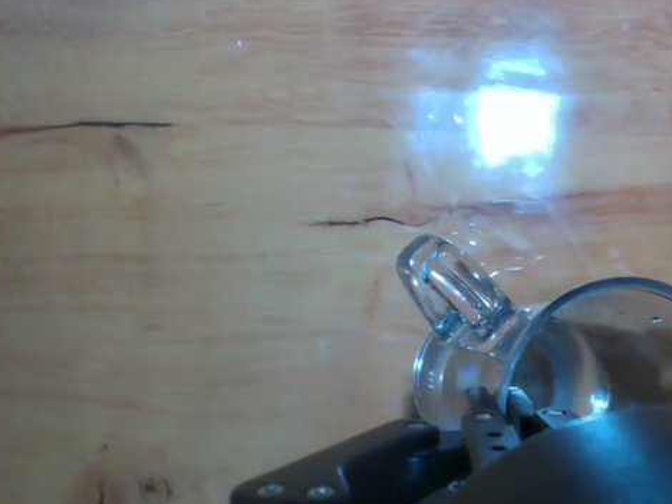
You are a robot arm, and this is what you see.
(1) The point at [582, 119] is how far from the camera, in centimeters? Just the number.
Solution: 35.4
(2) For this photo, is the point at [605, 180] or the point at [43, 286] closer to the camera?
Solution: point at [605, 180]
(3) Could you estimate how far the point at [40, 458] is from the camera, in centimeters? Just the number.
Solution: 44.7
(4) how far the point at [40, 458] from the point at [135, 458]
(in centimeters) Just the number.
Solution: 6.8
(5) Give the depth of the point at [218, 474] relative to the camera. (in centimeters) Just the number.
Solution: 41.6
